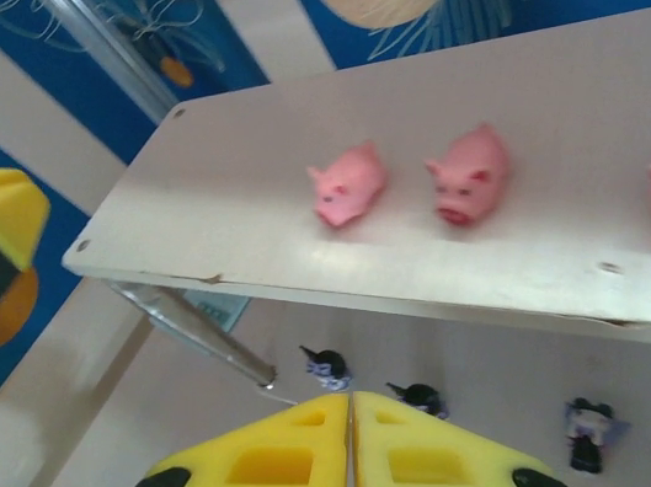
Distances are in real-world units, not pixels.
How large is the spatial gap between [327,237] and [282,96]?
6.99 inches

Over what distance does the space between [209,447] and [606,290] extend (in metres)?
0.17

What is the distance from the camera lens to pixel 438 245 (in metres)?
0.23

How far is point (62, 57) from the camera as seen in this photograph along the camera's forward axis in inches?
29.75

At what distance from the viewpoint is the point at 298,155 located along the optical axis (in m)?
0.34

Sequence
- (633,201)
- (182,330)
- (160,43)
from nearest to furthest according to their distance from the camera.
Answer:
(633,201), (182,330), (160,43)

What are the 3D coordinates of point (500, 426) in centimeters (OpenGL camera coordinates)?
(16.1, -16.8, -43.6)

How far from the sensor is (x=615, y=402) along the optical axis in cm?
40.3

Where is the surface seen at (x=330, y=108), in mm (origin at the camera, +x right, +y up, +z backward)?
(4, 99, -354)

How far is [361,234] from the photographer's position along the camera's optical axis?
26.2 centimetres

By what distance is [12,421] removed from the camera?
2.514ft

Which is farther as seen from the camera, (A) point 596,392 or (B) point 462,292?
(A) point 596,392

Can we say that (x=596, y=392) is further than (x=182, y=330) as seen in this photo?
No

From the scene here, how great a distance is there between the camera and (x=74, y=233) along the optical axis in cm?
80.3

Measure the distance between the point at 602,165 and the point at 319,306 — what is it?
1.465 feet

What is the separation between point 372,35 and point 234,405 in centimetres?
51.7

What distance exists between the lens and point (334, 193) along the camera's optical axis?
26.2cm

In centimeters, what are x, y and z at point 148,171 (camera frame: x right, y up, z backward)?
(-15.7, 6.4, -43.4)

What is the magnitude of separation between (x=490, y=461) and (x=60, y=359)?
0.89 m

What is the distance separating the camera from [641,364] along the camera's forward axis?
409 mm

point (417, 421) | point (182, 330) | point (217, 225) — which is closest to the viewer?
point (417, 421)

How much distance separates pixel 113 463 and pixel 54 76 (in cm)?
58.9

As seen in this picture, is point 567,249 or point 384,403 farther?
point 567,249
